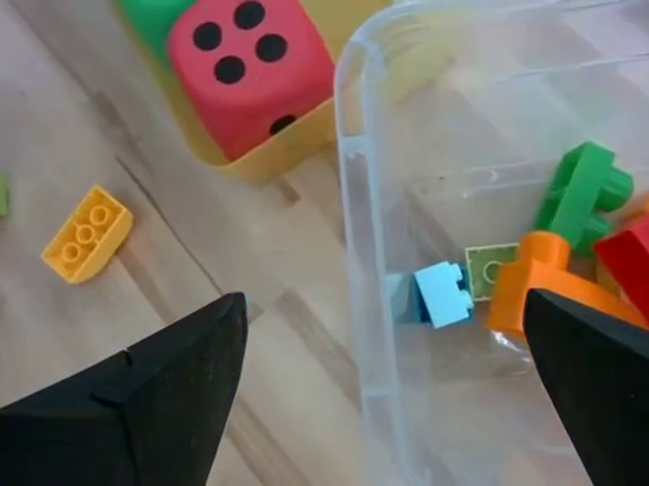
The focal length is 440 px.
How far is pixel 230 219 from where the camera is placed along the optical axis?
1.046 feet

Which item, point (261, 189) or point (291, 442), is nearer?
point (291, 442)

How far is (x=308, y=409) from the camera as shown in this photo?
290 millimetres

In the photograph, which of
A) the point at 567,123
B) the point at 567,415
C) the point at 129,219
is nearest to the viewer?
the point at 567,415

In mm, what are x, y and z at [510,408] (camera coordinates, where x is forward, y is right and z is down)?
(267, 116, 104)

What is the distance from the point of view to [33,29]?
14.75 inches

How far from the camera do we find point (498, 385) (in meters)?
0.270

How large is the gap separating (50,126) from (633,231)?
1.333 feet

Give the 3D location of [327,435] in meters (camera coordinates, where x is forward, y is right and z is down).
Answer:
(0.286, 0.003, 0.125)

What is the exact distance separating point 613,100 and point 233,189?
0.878 ft

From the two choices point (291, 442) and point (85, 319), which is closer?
point (291, 442)

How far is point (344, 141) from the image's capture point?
16.1 cm

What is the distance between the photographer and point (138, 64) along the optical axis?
35.1 centimetres

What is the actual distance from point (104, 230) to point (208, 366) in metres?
0.272

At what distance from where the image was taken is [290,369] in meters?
0.296

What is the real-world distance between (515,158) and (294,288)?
0.173m

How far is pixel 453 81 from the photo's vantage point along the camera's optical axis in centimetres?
30.2
